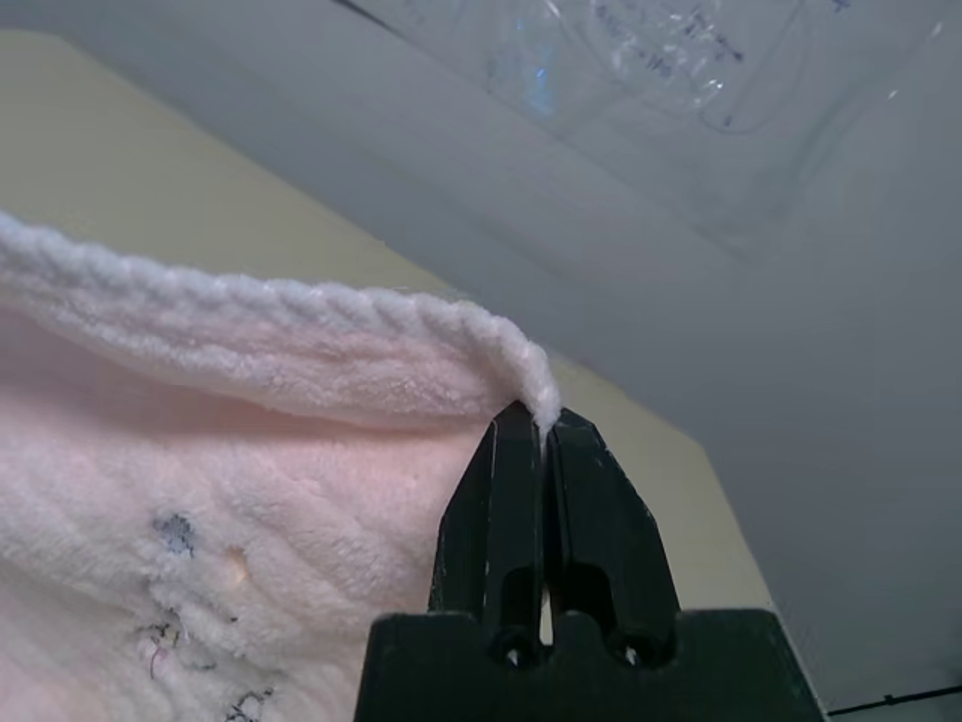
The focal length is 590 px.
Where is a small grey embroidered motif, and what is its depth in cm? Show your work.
Pixel: (175, 530)
Opposite edges: (167, 518), (192, 556)
Span in the image = sqrt((192 - 167)^2 + (556 - 518)^2) = 45 px
Actual span ≈ 1.1 cm
Depth = focal length * actual span / span in the image = 590 * 1.1 / 45 = 14.4 cm
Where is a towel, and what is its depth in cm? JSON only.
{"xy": [235, 452], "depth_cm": 14.4}
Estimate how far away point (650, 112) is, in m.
0.757
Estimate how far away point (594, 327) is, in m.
0.910
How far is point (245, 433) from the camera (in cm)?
14.4
